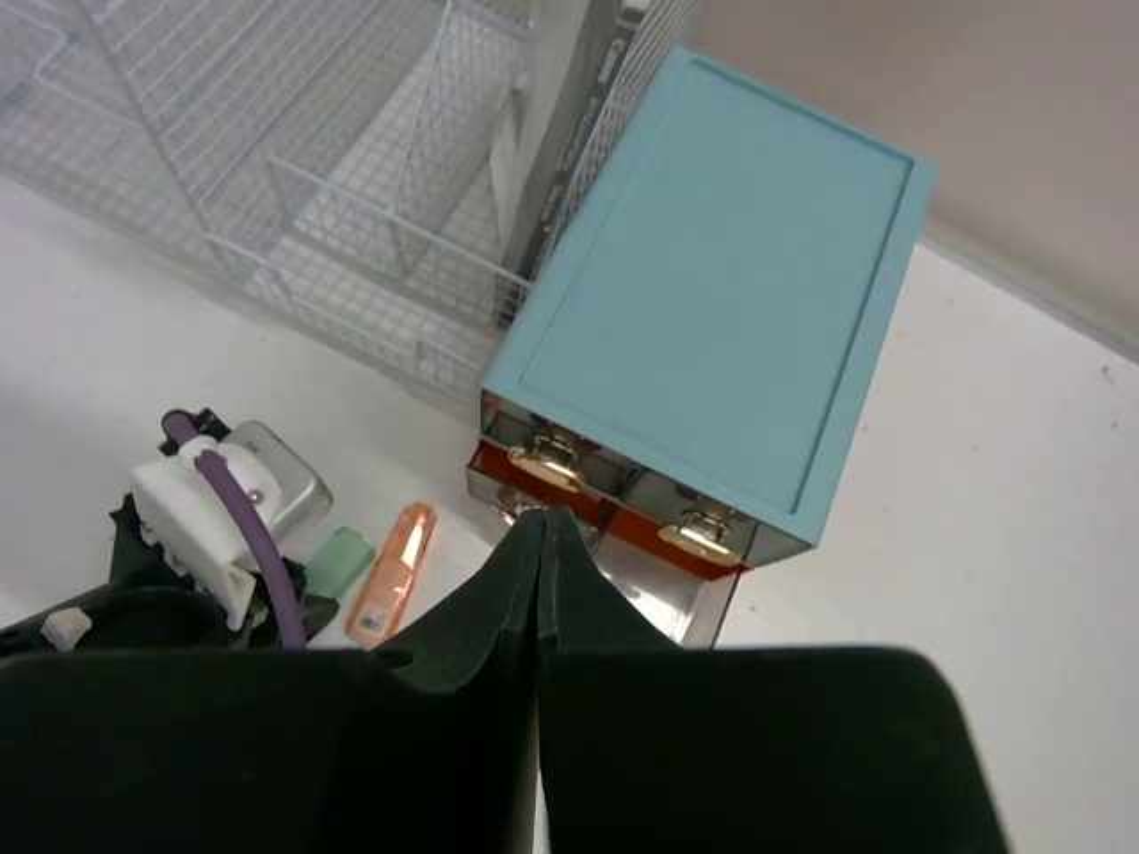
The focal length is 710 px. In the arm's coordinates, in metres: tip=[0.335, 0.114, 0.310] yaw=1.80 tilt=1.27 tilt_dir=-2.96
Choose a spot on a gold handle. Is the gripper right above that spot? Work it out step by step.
Gold handle: at (552, 458)
Where the gripper would land: (497, 650)
Error right in the image ≈ 0.019 m
Error up in the image ≈ 0.076 m
Image right, in the arm's axes = (cos(yaw), sin(yaw)) = (cos(1.80), sin(1.80)) = (-0.227, 0.974)
Image up, in the arm's axes = (-sin(yaw), cos(yaw)) = (-0.974, -0.227)
Move = error right × image right + error up × image up = 0.019 × (-0.227, 0.974) + 0.076 × (-0.974, -0.227) = (-0.078, 0.001) m
Goal = tip + move = (0.335, 0.114) + (-0.078, 0.001) = (0.257, 0.115) m
Length of the move = √((-0.078)² + 0.001²) = 0.078 m
Lined up (within 0.02 m)? 0.078 ≥ 0.02, so no
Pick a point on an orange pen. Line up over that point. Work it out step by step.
Orange pen: at (374, 621)
Where the gripper would land: (497, 650)
Error right in the image ≈ -0.070 m
Error up in the image ≈ 0.014 m
Image right, in the arm's axes = (cos(yaw), sin(yaw)) = (cos(1.80), sin(1.80)) = (-0.227, 0.974)
Image up, in the arm's axes = (-sin(yaw), cos(yaw)) = (-0.974, -0.227)
Move = error right × image right + error up × image up = -0.070 × (-0.227, 0.974) + 0.014 × (-0.974, -0.227) = (0.002, -0.071) m
Goal = tip + move = (0.335, 0.114) + (0.002, -0.071) = (0.337, 0.043) m
Length of the move = √(0.002² + (-0.071)²) = 0.071 m
Already lined up (within 0.02 m)? 0.071 ≥ 0.02, so no
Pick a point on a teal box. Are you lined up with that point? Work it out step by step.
Teal box: at (694, 342)
Where the gripper would land: (497, 650)
Error right in the image ≈ 0.083 m
Error up in the image ≈ 0.125 m
Image right, in the arm's axes = (cos(yaw), sin(yaw)) = (cos(1.80), sin(1.80)) = (-0.227, 0.974)
Image up, in the arm's axes = (-sin(yaw), cos(yaw)) = (-0.974, -0.227)
Move = error right × image right + error up × image up = 0.083 × (-0.227, 0.974) + 0.125 × (-0.974, -0.227) = (-0.141, 0.052) m
Goal = tip + move = (0.335, 0.114) + (-0.141, 0.052) = (0.194, 0.166) m
Length of the move = √((-0.141)² + 0.052²) = 0.150 m
Lined up (within 0.02 m)? 0.150 ≥ 0.02, so no
